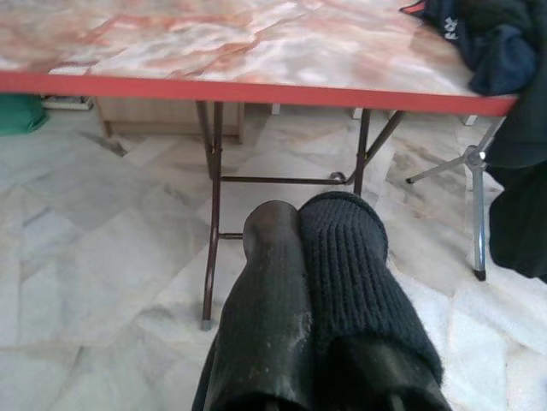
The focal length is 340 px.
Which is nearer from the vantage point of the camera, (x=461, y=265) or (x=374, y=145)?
(x=374, y=145)

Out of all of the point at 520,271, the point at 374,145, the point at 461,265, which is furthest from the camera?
the point at 461,265

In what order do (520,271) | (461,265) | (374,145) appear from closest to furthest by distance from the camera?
(520,271) → (374,145) → (461,265)

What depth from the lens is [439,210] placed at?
4.009 ft

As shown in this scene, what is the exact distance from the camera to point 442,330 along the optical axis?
90.4cm

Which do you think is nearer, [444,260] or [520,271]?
[520,271]

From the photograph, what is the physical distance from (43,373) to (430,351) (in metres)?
0.952

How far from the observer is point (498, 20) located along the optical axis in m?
0.321

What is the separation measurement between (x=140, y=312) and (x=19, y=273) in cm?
36.8

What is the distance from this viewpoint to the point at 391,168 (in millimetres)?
1368

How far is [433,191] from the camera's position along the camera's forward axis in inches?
50.92

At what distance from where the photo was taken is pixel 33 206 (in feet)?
3.598

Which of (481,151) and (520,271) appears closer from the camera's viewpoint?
(520,271)

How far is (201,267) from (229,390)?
939 millimetres

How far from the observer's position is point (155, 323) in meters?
0.858

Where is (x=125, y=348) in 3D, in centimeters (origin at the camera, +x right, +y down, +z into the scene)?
(-35.1, 34.0, 81.3)

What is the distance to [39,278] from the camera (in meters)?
0.923

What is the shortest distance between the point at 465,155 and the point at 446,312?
18.43 inches

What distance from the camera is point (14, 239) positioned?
1.007m

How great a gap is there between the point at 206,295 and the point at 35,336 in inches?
16.49

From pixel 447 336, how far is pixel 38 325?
3.398 ft

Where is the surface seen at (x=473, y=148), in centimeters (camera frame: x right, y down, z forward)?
(58.6, -16.5, 99.8)

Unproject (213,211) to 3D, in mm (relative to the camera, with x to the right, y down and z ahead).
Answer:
(-150, 15, 869)
